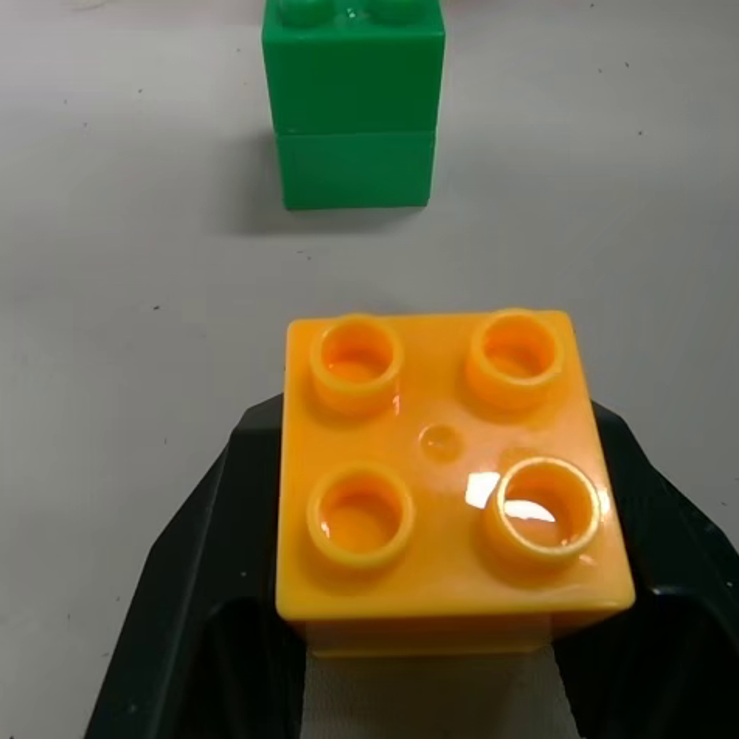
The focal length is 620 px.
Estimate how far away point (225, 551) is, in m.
0.065
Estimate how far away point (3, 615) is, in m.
0.095
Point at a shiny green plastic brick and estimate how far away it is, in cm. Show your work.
Location: (353, 106)
Endpoints: (266, 67), (441, 67)
Apparent span = 441 − 266 = 175 px
True span ≈ 3.2 cm
Depth = focal length × true span ÷ apparent span = 620 × 3.2 ÷ 175 = 11.3 cm
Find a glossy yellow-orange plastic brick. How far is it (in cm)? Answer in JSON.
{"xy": [452, 466], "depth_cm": 6.4}
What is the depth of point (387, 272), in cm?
13.2
